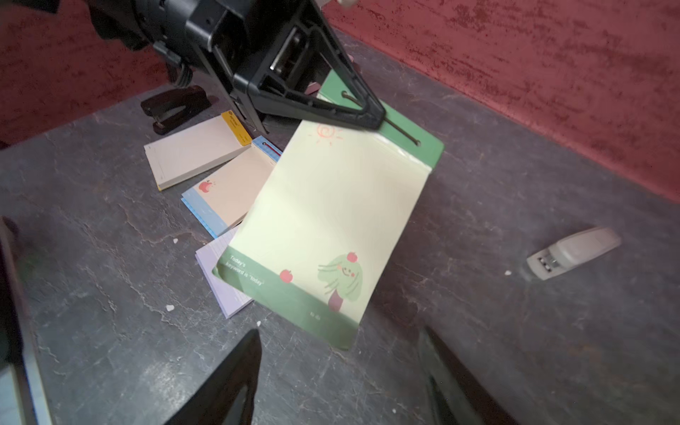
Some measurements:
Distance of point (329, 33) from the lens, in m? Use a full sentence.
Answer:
The camera is separated from point (329, 33) by 0.141 metres.
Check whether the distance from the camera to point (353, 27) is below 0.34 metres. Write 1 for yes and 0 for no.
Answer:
0
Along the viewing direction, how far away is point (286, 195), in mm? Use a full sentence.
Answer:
Relative to the camera, point (286, 195) sits at a depth of 148 millimetres.
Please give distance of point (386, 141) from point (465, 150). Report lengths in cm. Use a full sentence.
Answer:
Point (465, 150) lies at a distance from point (386, 141) of about 31.3 centimetres.
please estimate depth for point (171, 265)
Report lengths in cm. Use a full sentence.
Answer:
Relative to the camera, point (171, 265) sits at a depth of 29.1 centimetres.
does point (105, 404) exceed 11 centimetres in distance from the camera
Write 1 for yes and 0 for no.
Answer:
1
